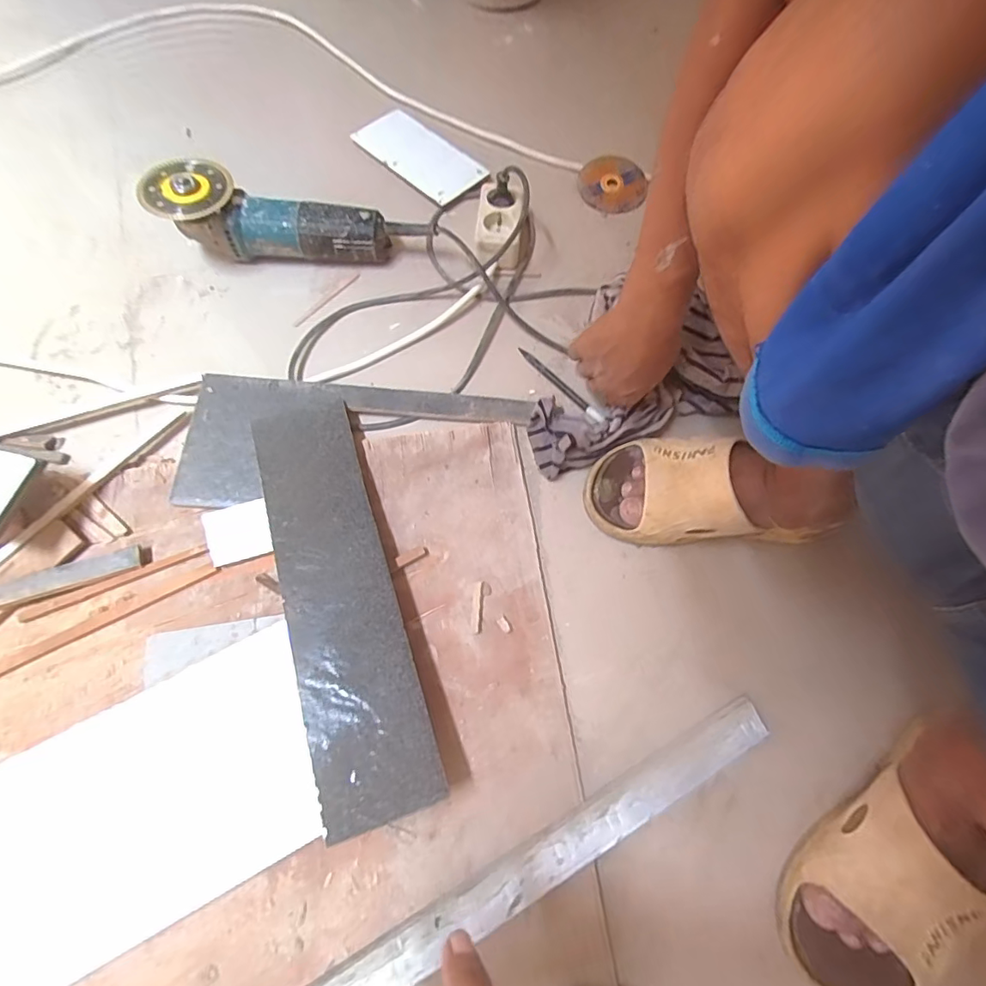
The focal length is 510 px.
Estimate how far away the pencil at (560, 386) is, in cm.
59.4
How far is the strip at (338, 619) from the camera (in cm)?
46.0
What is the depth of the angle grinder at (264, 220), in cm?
60.8
